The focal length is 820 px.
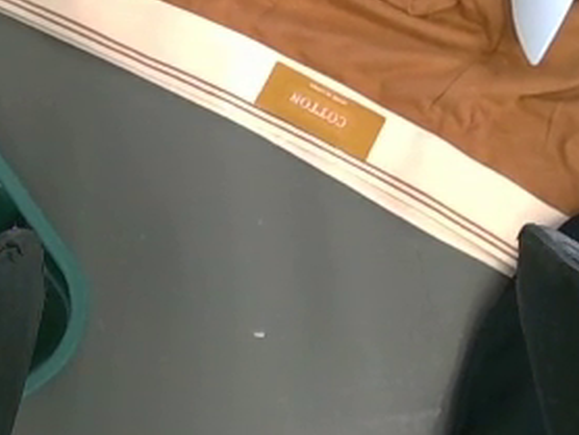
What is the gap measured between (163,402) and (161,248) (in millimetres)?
65

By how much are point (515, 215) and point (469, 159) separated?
0.033 meters

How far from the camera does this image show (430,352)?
1.199 feet

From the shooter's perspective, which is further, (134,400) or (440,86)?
(440,86)

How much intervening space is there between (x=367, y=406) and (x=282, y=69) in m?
0.155

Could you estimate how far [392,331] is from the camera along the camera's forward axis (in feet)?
1.198

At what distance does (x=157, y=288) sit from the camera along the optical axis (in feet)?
1.169

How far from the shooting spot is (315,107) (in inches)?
14.75

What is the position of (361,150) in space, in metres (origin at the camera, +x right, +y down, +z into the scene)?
(0.033, -0.031, 0.374)

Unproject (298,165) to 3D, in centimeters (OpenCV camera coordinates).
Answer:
(0.4, -2.4, 37.3)

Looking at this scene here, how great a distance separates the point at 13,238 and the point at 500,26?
30.0 centimetres

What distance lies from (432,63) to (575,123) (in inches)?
2.88

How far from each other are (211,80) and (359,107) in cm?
7.0

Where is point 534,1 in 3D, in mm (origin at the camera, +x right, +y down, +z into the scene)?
(107, -95, 352)

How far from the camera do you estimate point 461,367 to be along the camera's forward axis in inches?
14.41

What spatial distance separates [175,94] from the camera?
0.372m

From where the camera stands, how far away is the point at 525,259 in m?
0.147

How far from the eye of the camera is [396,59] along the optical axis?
381 mm

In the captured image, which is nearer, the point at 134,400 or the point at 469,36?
the point at 134,400

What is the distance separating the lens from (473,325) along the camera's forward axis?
0.371 meters
